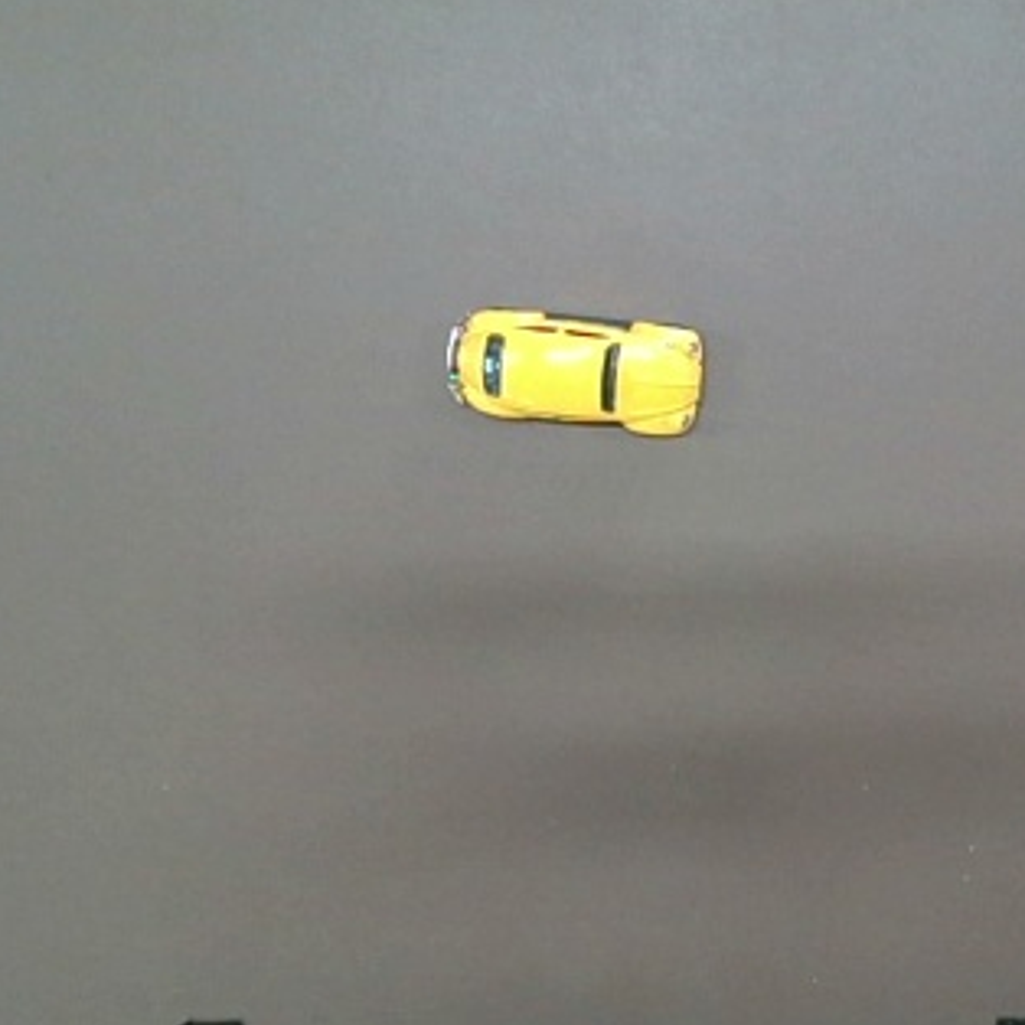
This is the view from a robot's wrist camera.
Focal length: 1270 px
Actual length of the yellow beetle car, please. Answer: 10.7 cm
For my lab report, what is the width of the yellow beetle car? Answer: 4.6 cm
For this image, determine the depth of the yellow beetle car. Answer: 52.7 cm
